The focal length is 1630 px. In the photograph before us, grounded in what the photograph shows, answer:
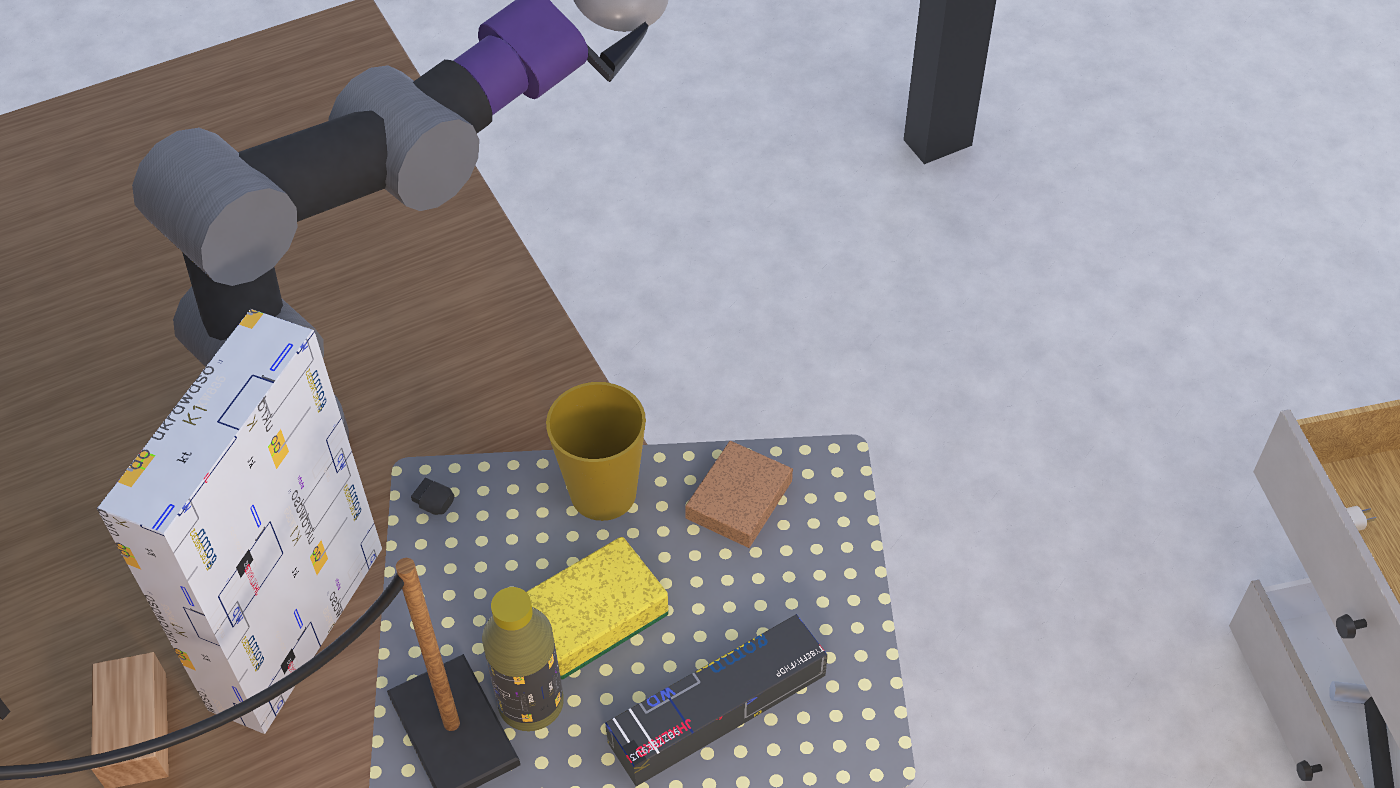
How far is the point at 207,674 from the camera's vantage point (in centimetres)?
127.5

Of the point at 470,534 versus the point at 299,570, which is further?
the point at 470,534

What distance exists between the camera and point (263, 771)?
1312mm

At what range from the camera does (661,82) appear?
310.9cm

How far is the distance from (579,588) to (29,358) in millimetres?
614

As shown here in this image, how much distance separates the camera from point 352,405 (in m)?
1.53

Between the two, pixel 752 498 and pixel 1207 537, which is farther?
pixel 1207 537

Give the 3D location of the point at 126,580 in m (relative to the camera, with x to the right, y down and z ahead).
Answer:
(-0.499, 0.162, 1.422)

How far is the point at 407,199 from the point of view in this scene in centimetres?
134.6

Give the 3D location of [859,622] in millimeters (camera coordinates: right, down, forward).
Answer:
(136, 194, 1388)

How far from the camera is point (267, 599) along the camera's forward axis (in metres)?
1.26

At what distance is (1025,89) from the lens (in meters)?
3.09

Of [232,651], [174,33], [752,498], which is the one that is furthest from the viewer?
[174,33]

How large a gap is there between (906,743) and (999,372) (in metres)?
1.43

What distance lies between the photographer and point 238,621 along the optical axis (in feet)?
4.03

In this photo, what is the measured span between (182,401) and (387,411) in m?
0.38

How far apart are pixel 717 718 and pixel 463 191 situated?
674mm
